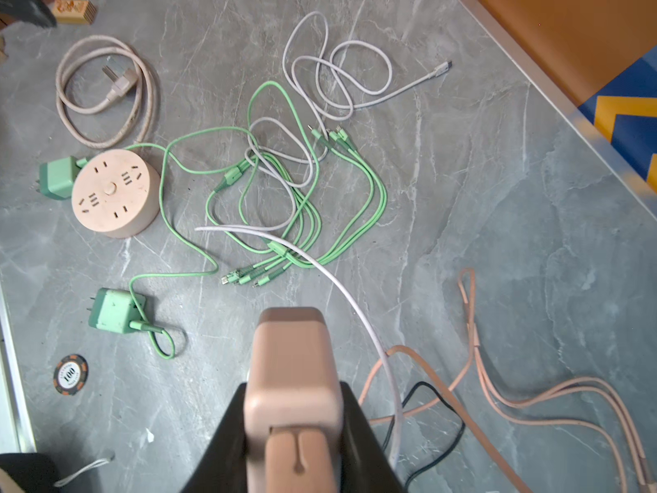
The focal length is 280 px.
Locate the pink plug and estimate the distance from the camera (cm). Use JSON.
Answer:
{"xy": [290, 362], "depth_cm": 8.1}

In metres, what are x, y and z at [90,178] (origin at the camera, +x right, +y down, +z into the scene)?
(-0.292, -0.078, 0.304)

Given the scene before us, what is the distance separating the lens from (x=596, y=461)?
0.291 meters

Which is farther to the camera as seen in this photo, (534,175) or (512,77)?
(512,77)

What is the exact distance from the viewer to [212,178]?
0.338m

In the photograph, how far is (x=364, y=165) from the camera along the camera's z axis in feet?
1.109

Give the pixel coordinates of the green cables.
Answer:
(278, 248)

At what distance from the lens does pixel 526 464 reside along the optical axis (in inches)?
11.34

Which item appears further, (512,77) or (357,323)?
(512,77)

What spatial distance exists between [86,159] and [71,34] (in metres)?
0.237

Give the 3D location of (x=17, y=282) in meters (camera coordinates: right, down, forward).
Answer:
(-0.394, 0.043, 0.305)

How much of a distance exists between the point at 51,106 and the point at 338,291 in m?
0.485

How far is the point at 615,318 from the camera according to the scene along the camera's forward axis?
31.8 cm

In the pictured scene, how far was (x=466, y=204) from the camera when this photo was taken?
13.33 inches

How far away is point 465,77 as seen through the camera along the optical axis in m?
0.373

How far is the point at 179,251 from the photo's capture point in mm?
318

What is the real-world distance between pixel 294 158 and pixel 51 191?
30.9 centimetres

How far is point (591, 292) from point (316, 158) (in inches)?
12.58

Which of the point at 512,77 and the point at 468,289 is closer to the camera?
the point at 468,289
